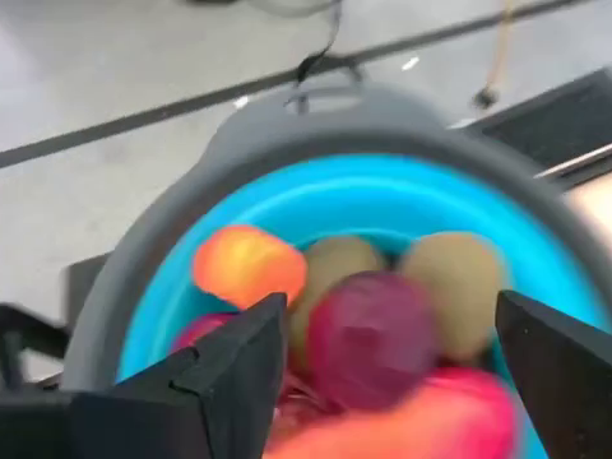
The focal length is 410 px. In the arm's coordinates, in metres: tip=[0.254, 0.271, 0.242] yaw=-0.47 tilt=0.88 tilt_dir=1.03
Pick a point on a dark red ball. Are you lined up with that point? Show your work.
Dark red ball: at (369, 343)
Where the gripper would land if it went straight down: (378, 332)
Gap right in the image ≈ -0.003 m
Gap up in the image ≈ -0.004 m
Image right, in the arm's axes = (cos(yaw), sin(yaw)) = (cos(-0.47), sin(-0.47)) = (0.892, -0.453)
Image up, in the arm's axes = (-sin(yaw), cos(yaw)) = (0.453, 0.892)
Move = gap right * image right + gap up * image up = -0.003 * (0.892, -0.453) + (-0.004) * (0.453, 0.892) = (-0.004, -0.002) m
Goal = tip + move = (0.254, 0.271) + (-0.004, -0.002) = (0.250, 0.269) m
Distance to move = sqrt((-0.004)^2 + (-0.002)^2) = 0.004 m
Lined up (within 0.02 m)? 0.004 < 0.02, so yes
